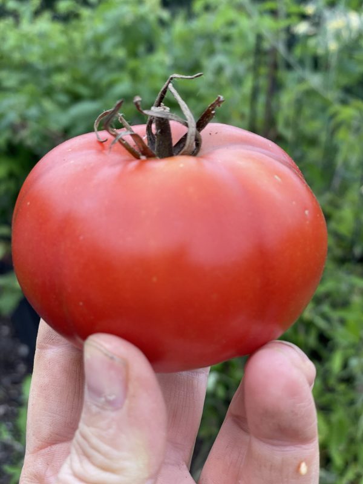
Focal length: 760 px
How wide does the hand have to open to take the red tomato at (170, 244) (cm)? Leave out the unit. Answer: 9
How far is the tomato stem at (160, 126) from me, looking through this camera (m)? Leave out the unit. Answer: 0.23
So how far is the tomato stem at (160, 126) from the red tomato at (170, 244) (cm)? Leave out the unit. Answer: 4
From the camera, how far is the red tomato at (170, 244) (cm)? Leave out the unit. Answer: 21
